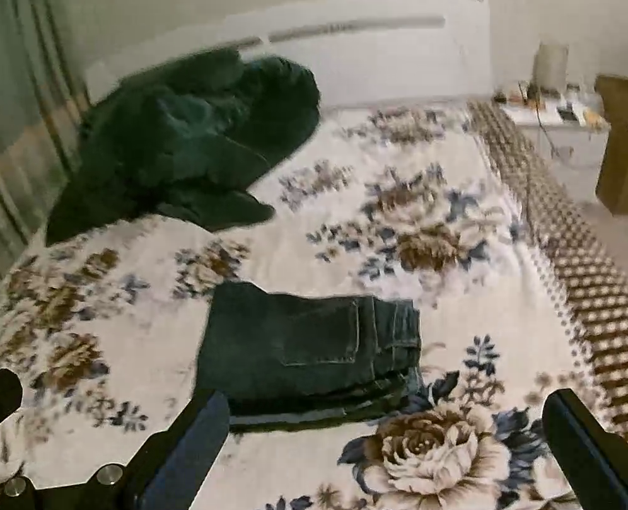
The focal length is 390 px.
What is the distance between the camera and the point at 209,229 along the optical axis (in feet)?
3.16

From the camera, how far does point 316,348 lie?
51.2cm

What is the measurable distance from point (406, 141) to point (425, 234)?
475mm

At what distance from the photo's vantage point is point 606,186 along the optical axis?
1.41 m

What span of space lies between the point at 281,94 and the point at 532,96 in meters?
1.02

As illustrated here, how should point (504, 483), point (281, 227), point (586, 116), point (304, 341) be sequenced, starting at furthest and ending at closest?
1. point (586, 116)
2. point (281, 227)
3. point (304, 341)
4. point (504, 483)

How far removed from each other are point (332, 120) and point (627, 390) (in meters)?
1.26

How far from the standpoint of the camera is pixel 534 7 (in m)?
1.18

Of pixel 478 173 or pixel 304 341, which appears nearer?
pixel 304 341

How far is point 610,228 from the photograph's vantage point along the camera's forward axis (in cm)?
133.7

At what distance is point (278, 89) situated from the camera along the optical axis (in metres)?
1.33

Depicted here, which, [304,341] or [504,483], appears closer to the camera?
[504,483]

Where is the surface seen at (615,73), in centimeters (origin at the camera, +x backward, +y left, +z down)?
(-126.8, -136.3, -91.1)

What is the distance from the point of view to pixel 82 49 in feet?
4.82

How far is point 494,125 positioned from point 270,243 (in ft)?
2.85

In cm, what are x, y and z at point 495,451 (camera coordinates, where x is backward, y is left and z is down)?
(-41.7, -23.0, 25.6)

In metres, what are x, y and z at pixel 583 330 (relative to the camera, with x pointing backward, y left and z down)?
(-0.510, -0.434, 0.120)

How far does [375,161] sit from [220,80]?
0.63m

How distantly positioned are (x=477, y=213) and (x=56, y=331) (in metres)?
1.04

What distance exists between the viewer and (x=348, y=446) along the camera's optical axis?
48.0 centimetres

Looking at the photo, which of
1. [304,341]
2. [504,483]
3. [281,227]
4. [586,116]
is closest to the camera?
[504,483]

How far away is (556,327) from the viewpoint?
53.0cm
